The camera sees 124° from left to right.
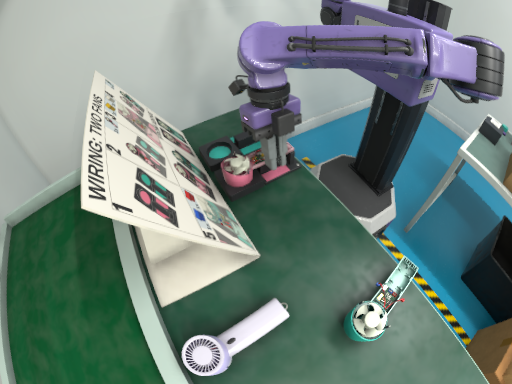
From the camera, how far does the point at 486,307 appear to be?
0.791 metres

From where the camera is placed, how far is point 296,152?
65.25 inches

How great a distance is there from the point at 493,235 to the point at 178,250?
1.583m

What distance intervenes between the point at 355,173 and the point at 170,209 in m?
1.109

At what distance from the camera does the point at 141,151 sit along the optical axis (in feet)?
1.036

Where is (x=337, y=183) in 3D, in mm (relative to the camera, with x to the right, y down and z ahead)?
(408, -43, 1138)

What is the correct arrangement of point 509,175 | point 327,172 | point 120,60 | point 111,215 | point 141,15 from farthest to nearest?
1. point 327,172
2. point 120,60
3. point 141,15
4. point 509,175
5. point 111,215

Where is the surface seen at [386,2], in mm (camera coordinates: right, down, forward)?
(1021, -1483, 1230)

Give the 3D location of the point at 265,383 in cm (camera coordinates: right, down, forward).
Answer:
(1.4, 27.8, 26.6)

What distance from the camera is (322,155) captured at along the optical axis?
162.8cm

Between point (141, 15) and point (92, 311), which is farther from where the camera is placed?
point (141, 15)

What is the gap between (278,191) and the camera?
48.7 centimetres

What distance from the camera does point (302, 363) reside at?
282 mm

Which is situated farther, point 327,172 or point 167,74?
point 327,172

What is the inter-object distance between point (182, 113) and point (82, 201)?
1145mm

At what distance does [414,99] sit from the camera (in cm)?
53.1

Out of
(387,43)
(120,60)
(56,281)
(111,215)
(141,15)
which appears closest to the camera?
(111,215)

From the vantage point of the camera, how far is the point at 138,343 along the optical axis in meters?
0.302

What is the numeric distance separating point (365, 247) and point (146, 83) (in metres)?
1.103

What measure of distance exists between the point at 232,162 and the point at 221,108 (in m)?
0.945

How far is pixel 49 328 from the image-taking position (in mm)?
294

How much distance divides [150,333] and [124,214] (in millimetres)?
233

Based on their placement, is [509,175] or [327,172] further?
[327,172]
